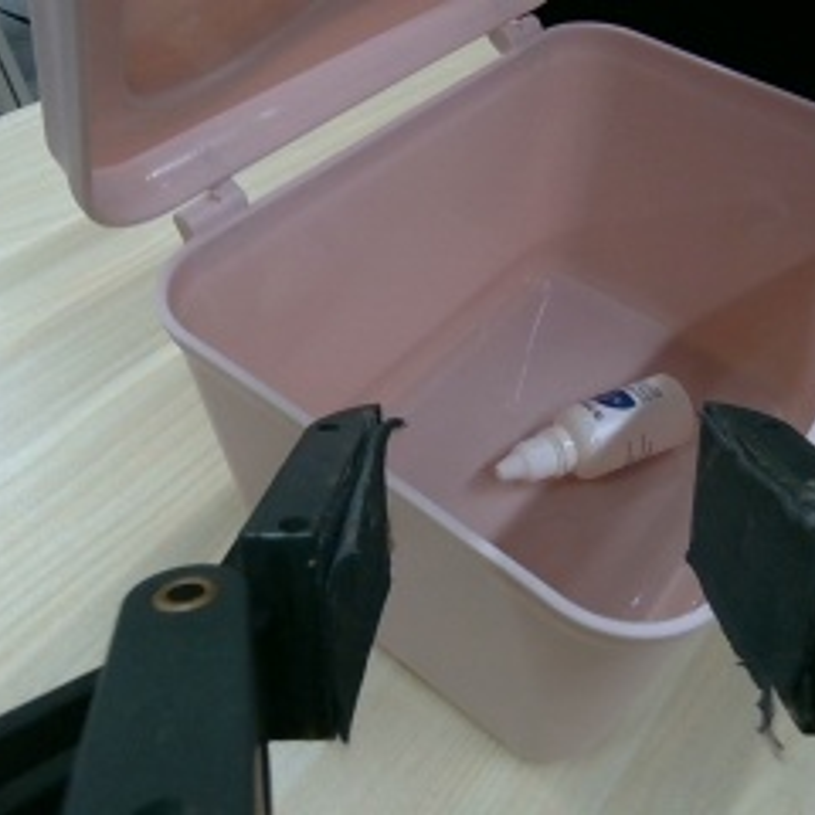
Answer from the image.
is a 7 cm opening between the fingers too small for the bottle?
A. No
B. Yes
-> A
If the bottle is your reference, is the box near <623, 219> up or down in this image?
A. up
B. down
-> A
